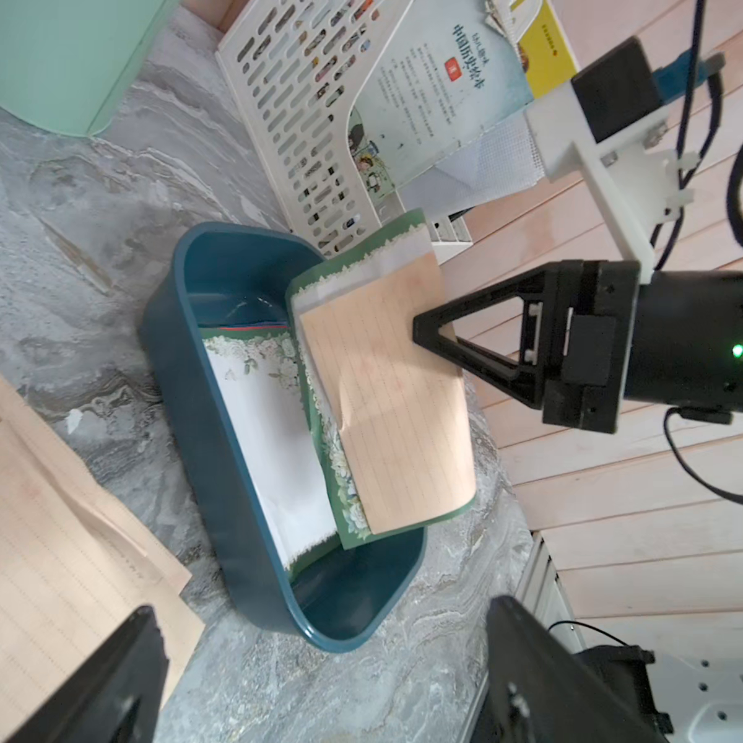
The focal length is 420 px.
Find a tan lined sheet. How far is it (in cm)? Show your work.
Position in the image: (395, 391)
Opposite edges: (366, 284), (443, 514)
Size in the image = √((443 − 366)² + (514 − 284)²) = 243 px
Actual size ≈ 13.4 cm
Distance = focal length × actual size / size in the image = 420 × 13.4 / 243 = 23.2 cm
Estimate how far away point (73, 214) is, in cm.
25.3
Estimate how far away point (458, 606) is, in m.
0.432
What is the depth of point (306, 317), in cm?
24.8
